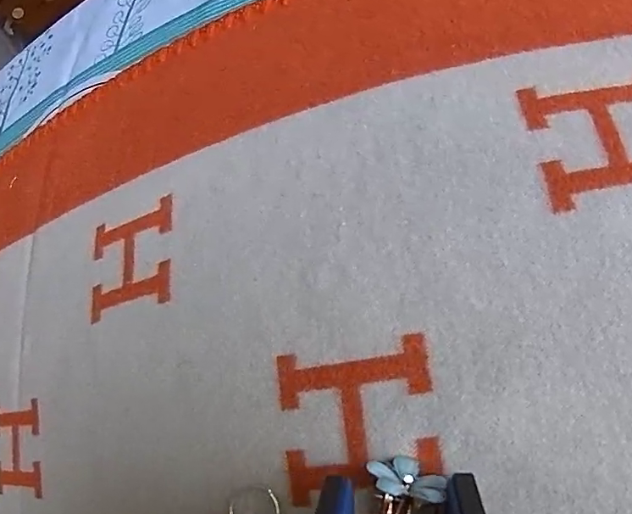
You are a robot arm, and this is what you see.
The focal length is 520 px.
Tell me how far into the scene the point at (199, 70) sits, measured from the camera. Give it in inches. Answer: approximately 8.6 inches
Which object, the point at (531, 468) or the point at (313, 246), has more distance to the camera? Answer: the point at (313, 246)
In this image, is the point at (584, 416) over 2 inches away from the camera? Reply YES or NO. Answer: YES
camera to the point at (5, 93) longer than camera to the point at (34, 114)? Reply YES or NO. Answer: YES
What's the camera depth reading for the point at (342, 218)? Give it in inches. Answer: approximately 6.2 inches
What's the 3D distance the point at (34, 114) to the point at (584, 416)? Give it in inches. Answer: approximately 13.6 inches
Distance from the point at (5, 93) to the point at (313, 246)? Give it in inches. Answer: approximately 13.6 inches
